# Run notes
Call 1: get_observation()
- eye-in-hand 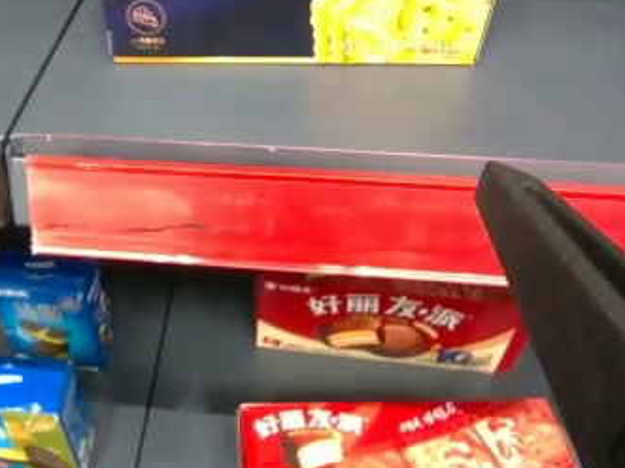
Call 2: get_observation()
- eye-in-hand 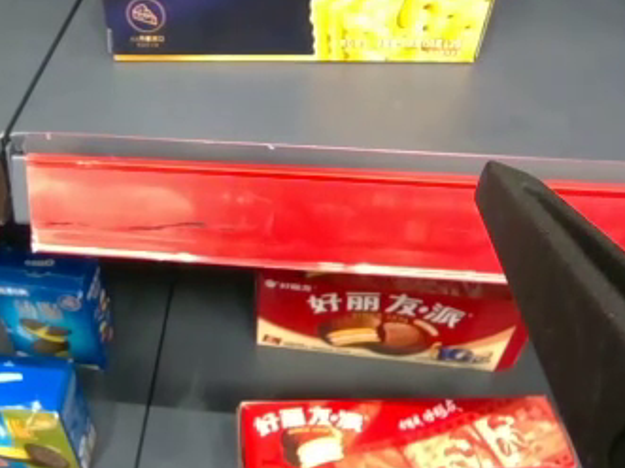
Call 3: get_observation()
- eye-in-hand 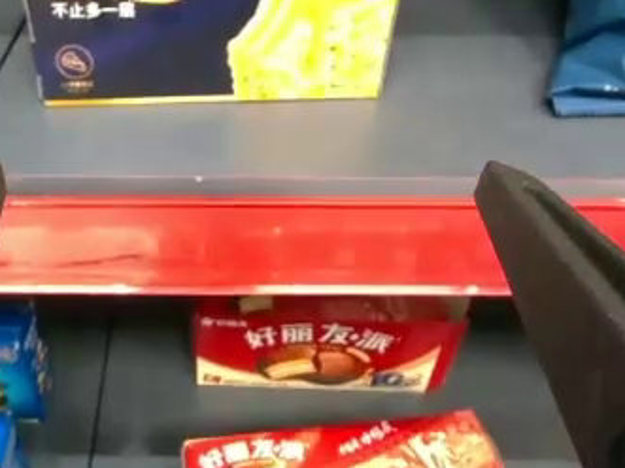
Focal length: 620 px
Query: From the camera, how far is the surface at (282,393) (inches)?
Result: Somewhere near 26.2 inches.
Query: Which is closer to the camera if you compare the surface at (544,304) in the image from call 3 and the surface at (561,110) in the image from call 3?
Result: The surface at (544,304) in the image from call 3 is closest.
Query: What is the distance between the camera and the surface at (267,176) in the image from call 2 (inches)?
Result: Depth: 9.8 inches.
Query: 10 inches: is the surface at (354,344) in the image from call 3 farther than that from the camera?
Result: Yes
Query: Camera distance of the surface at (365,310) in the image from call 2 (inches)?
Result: 24.6 inches, roughly.
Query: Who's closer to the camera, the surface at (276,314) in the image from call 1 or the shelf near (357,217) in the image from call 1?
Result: The closer one is the shelf near (357,217) in the image from call 1.
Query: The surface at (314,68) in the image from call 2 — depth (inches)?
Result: Its depth is about 11.8 inches.
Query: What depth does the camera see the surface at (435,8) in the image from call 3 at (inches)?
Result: Roughly 17.9 inches.
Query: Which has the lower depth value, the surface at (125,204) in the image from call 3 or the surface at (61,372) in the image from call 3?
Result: The surface at (125,204) in the image from call 3 is closer to the camera.
